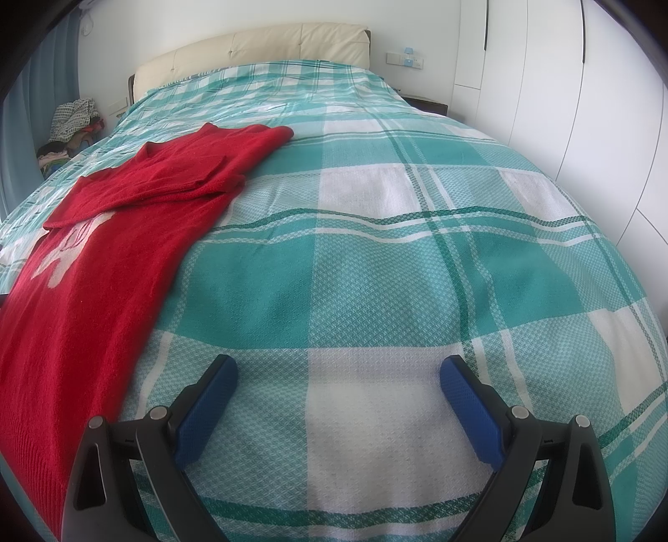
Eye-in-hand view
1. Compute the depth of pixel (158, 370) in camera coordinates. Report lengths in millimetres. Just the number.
92
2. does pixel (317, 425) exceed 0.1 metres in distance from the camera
No
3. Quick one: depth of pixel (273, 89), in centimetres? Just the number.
90.6
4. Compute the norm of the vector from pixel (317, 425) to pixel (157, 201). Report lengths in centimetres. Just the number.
22.7
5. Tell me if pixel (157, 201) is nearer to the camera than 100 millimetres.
No
